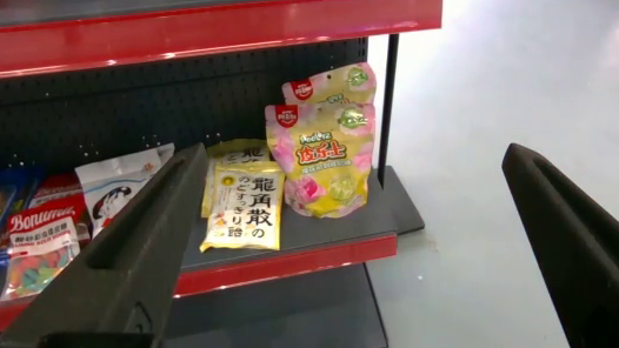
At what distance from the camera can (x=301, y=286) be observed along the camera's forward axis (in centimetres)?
104.5

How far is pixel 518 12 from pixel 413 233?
69.27 inches

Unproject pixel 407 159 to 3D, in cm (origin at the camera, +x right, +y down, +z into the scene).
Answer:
(39.3, -5.7, 151.9)

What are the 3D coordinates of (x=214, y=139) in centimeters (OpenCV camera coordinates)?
(-20.2, -7.4, 84.1)

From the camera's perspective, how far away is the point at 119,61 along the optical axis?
347 millimetres

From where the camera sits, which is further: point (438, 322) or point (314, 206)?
point (438, 322)

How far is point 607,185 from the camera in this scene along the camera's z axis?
55.73 inches

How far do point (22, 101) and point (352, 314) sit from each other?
84.6cm

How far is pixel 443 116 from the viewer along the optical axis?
1.687 meters

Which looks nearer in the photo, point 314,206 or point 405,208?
point 314,206

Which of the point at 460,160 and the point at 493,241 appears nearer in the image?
the point at 493,241

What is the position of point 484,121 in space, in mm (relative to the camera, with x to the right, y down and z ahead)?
(767, -228, 1658)

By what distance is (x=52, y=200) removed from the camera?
0.713m

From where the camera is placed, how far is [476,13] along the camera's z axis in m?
2.235

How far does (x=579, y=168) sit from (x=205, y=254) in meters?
1.489

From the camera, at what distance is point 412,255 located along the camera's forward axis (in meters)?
1.229

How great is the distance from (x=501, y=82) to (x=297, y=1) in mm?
1784

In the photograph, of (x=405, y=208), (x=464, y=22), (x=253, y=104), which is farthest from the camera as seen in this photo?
(x=464, y=22)

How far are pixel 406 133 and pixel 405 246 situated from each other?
1.823 ft

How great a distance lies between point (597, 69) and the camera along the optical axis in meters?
1.893

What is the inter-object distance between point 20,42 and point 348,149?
1.395 ft

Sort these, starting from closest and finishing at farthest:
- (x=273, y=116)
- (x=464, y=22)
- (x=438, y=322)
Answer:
1. (x=273, y=116)
2. (x=438, y=322)
3. (x=464, y=22)

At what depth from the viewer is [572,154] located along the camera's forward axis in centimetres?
152.5
